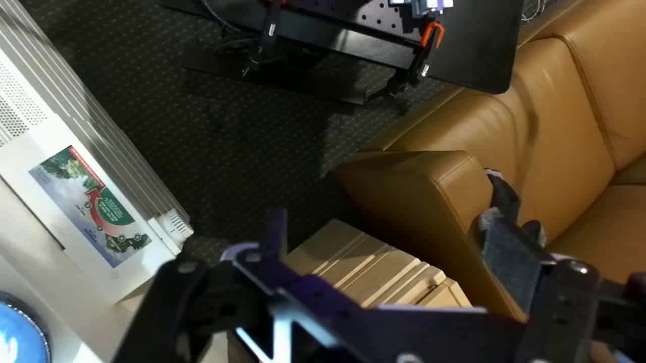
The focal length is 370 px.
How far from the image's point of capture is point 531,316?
0.283 ft

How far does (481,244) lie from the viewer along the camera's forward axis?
744 millimetres

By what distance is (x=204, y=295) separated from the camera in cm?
10.7

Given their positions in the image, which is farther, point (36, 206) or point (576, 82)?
point (576, 82)

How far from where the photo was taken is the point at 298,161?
1357 millimetres

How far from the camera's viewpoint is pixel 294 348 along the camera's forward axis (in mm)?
100

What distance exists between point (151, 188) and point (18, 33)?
38.3 centimetres

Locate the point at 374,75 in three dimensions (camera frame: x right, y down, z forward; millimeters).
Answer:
(197, -410, 1405)

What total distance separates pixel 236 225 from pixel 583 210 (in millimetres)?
1158

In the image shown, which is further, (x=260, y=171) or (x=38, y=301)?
(x=260, y=171)

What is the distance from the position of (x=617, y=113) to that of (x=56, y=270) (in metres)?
1.517

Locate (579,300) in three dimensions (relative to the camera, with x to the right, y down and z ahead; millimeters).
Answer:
(64, 29, 93)

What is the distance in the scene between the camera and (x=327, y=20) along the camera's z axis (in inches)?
22.57

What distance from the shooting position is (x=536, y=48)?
3.729 ft

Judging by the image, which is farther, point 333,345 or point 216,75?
point 216,75

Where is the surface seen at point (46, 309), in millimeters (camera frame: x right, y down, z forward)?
(-377, 173, 505)

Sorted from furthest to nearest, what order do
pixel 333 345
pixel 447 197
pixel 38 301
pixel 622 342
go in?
pixel 447 197 > pixel 38 301 > pixel 622 342 > pixel 333 345

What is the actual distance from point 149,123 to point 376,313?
1.297m

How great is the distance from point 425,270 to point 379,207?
413 millimetres

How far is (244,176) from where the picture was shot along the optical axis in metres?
1.310

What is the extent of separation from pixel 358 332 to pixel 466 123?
1057mm

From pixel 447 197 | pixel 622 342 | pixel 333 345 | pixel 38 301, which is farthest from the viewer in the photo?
pixel 447 197

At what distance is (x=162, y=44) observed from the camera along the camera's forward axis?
1.212 meters
